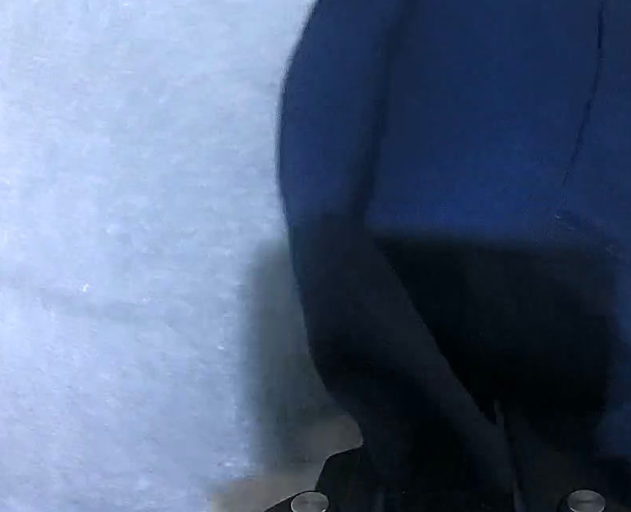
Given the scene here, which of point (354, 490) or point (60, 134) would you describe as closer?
point (354, 490)

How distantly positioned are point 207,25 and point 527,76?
0.110 m

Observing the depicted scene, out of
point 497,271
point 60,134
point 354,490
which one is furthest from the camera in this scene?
point 60,134

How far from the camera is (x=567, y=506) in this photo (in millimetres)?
61

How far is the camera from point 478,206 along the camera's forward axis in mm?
122

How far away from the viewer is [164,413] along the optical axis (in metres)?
0.119

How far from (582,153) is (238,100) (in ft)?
0.344

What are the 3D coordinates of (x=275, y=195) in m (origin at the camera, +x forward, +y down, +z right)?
(0.140, -0.017, -0.012)

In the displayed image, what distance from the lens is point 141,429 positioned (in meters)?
0.119

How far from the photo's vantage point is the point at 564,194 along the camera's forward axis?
0.402 ft

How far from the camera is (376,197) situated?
0.413 ft

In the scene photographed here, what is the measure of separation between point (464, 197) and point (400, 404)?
56 mm

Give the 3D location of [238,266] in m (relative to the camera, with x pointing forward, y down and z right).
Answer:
(0.132, 0.003, -0.020)

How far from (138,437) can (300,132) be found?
0.092 meters

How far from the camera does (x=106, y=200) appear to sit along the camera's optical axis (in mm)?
136

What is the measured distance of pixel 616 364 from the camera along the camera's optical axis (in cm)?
11.0

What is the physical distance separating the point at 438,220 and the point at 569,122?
0.053m

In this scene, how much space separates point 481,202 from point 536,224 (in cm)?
1.5

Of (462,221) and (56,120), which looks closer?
(462,221)

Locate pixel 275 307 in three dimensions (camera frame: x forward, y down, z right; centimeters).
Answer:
(12.9, 1.3, -1.1)

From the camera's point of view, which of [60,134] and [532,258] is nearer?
[532,258]

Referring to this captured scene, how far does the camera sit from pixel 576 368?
0.361ft

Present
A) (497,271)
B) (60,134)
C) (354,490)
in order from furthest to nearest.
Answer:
1. (60,134)
2. (497,271)
3. (354,490)
